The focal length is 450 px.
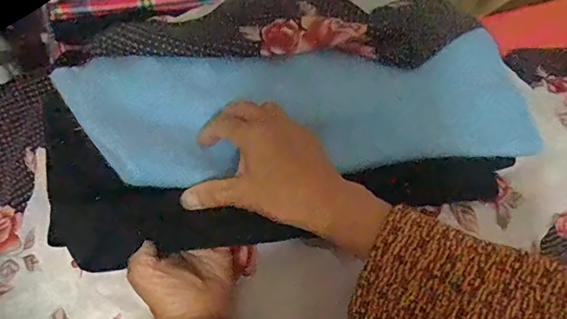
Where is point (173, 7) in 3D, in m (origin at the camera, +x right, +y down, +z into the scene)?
(-0.150, -0.208, 0.617)

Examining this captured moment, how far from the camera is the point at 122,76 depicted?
42.8 cm

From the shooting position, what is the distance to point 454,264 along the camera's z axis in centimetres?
28.6

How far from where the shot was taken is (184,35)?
1.513 feet

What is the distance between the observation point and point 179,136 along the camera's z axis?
39.5 cm

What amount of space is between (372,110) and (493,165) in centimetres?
13.1

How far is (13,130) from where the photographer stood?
52.5cm

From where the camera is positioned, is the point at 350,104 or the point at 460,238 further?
the point at 350,104

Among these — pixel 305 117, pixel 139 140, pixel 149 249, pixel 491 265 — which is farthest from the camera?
pixel 305 117

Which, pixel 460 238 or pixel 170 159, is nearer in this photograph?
pixel 460 238

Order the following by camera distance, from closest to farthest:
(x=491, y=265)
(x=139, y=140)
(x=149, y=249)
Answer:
(x=491, y=265)
(x=149, y=249)
(x=139, y=140)

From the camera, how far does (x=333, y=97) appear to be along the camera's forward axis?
1.430 ft

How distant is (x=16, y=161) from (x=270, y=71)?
0.32 m

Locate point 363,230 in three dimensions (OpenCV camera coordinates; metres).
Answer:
(0.057, 0.050, 0.317)

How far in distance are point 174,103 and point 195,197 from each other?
106mm

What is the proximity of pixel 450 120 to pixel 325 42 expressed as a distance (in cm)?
14.3

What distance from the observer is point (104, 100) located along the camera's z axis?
40.6cm

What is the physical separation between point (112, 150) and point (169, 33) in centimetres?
14.9

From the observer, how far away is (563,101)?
0.62m

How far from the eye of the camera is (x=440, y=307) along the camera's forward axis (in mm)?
283

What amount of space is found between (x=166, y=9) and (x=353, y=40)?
0.975ft

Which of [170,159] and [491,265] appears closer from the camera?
[491,265]

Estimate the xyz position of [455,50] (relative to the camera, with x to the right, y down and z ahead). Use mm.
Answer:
(171, -108, 448)
